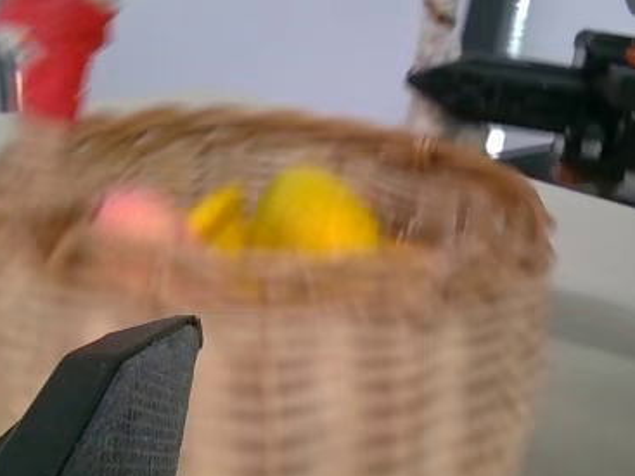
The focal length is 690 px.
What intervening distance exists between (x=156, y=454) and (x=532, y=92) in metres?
0.239

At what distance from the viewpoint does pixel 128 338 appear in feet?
0.287

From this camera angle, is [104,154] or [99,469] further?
[104,154]

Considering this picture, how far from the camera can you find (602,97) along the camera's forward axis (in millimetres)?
266

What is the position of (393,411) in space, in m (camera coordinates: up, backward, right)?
(-0.046, -0.179, 0.020)

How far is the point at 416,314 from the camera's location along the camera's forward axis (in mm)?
172

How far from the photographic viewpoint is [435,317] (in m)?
0.176

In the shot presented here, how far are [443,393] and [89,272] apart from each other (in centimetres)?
9.9

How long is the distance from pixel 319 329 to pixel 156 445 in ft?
0.266

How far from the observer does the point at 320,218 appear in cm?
26.0

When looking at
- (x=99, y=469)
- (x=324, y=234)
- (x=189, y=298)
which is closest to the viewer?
(x=99, y=469)

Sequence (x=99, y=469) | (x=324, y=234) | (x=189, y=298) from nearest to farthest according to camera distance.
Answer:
(x=99, y=469), (x=189, y=298), (x=324, y=234)

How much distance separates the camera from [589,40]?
27.6 centimetres

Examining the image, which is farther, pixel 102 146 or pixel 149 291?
pixel 102 146

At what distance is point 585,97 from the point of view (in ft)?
0.895

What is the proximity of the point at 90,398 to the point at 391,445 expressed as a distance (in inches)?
5.00

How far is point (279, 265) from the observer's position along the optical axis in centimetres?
16.2

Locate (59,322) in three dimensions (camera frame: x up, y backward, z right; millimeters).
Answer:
(-22, -177, -65)

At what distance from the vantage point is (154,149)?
301 mm

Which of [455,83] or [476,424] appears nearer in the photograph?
[476,424]

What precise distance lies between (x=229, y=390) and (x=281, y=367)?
14 mm

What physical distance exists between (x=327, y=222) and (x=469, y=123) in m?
0.087

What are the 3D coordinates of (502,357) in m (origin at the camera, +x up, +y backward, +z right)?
(-0.036, -0.200, 0.056)
